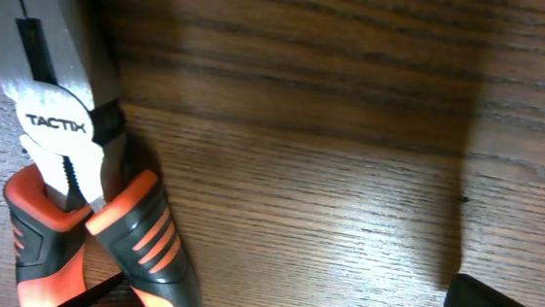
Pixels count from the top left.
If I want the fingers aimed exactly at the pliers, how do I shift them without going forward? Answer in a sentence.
The horizontal and vertical correction to target the pliers is 2.1 in to the left and 1.3 in up.
